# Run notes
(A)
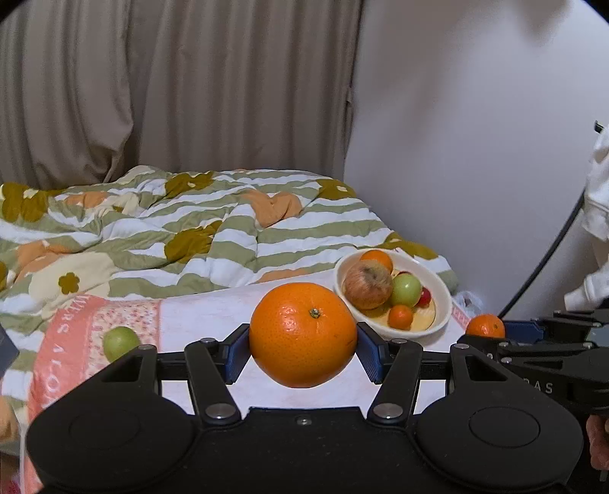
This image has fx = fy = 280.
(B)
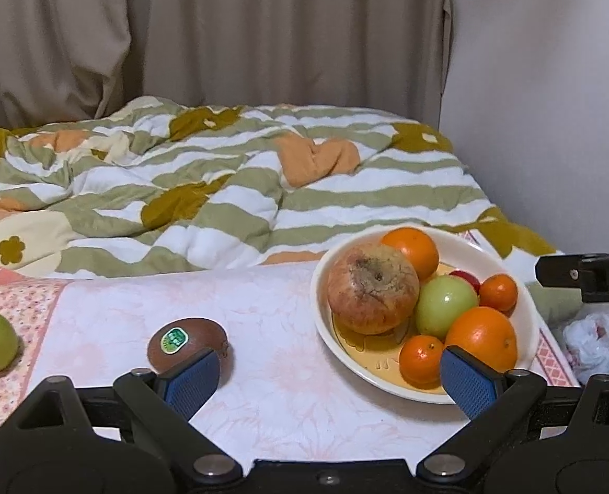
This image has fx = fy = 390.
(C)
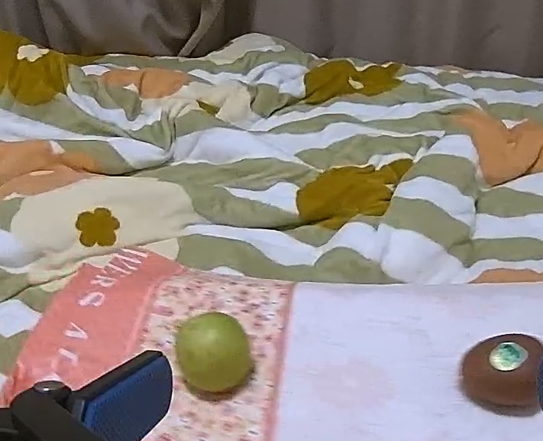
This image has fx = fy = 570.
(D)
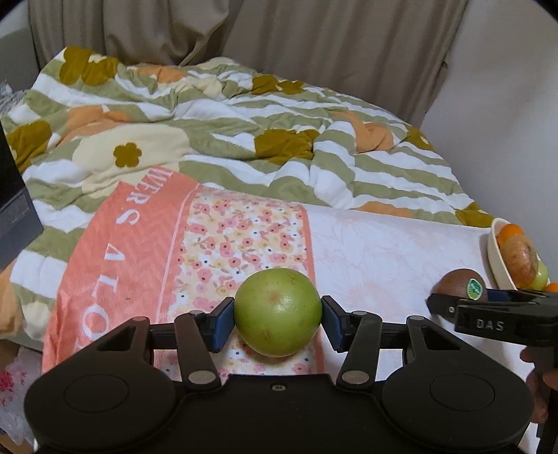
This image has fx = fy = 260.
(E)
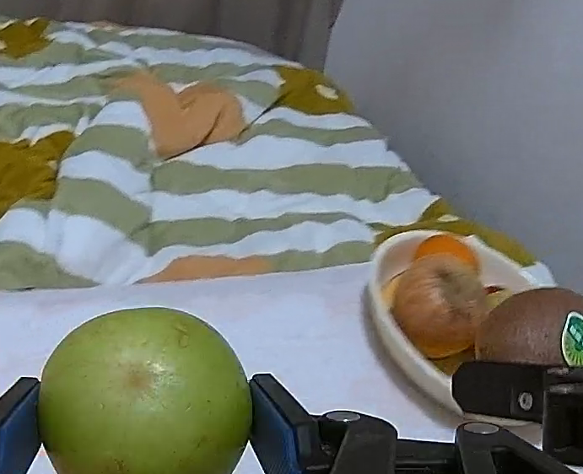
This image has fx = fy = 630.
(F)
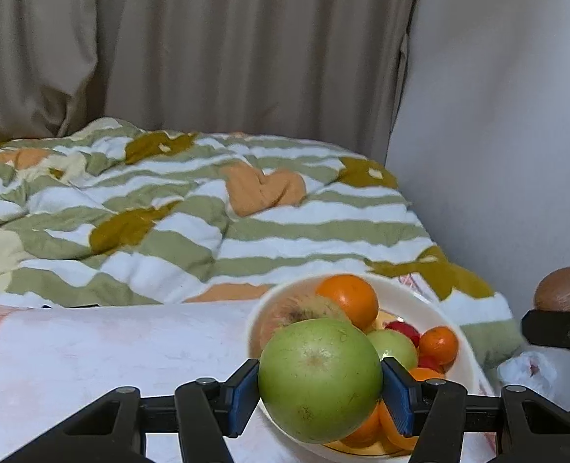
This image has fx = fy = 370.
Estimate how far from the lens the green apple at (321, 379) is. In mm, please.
Roughly 116 mm.
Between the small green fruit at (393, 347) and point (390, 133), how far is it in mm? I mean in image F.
Somewhere around 1223 mm.
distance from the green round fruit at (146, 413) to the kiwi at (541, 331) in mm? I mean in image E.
About 144 mm apart.
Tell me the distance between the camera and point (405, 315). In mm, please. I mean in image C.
424 mm from the camera.
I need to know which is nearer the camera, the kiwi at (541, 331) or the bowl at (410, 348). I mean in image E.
That would be the kiwi.
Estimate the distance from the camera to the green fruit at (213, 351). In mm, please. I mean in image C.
Maybe 359 mm.
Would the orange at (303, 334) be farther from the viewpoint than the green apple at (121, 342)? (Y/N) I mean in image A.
N
